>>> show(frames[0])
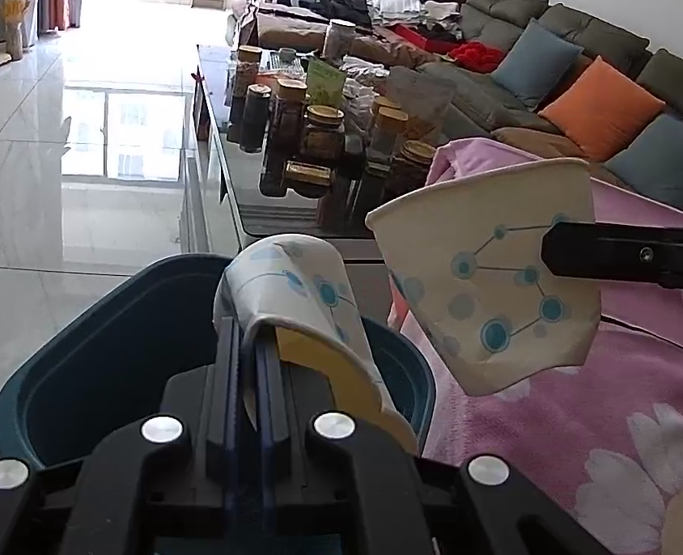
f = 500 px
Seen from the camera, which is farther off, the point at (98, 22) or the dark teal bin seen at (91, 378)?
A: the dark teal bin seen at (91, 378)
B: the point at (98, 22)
B

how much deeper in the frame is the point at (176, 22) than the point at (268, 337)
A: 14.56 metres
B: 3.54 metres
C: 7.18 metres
B

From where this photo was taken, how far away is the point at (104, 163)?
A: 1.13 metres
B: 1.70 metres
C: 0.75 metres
B

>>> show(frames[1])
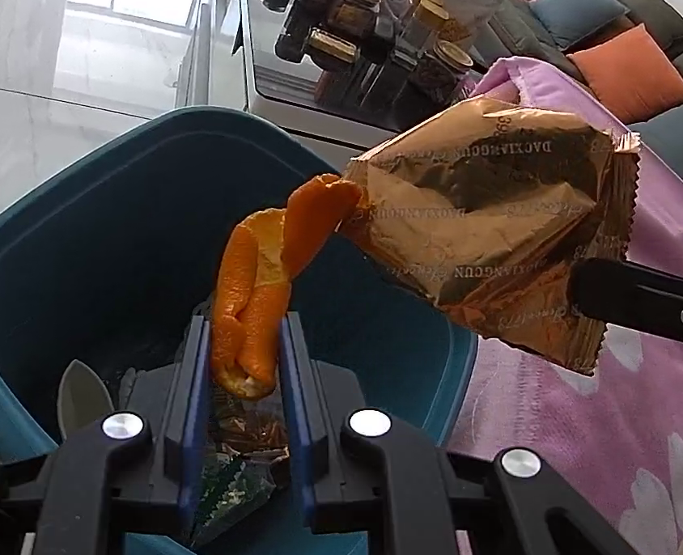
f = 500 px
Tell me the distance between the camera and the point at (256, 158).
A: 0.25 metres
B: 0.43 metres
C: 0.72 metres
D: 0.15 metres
A

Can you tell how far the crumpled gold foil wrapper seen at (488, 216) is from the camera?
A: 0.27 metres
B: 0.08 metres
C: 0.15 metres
C

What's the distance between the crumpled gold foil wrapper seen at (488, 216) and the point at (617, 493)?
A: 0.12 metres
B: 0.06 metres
A

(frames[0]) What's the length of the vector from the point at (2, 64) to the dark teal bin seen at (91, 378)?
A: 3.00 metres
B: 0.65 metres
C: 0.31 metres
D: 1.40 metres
A

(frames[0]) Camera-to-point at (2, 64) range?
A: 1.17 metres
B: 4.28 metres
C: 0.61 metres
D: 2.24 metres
D

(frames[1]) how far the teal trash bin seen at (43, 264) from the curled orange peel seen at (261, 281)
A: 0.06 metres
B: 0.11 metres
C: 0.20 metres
B

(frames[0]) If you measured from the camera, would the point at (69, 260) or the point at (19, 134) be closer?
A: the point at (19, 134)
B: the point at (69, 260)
B

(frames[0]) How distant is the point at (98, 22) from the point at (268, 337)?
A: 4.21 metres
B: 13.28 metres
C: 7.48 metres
A

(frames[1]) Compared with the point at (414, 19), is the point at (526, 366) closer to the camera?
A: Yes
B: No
A

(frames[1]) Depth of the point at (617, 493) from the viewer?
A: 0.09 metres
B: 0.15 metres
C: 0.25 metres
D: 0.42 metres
B

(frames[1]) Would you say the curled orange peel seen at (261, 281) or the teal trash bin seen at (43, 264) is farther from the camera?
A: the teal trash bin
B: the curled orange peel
A

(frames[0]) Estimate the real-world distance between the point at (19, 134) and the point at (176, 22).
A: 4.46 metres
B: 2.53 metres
B

